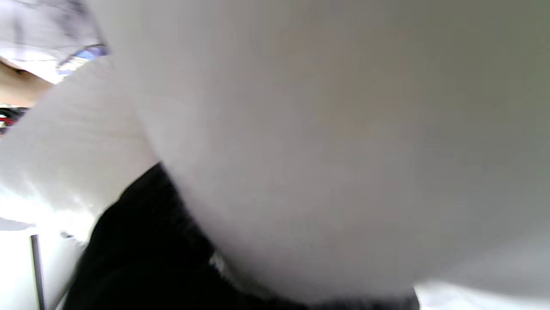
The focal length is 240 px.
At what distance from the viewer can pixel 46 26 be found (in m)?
0.243

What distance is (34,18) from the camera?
0.747ft

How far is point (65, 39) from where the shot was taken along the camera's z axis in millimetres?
267
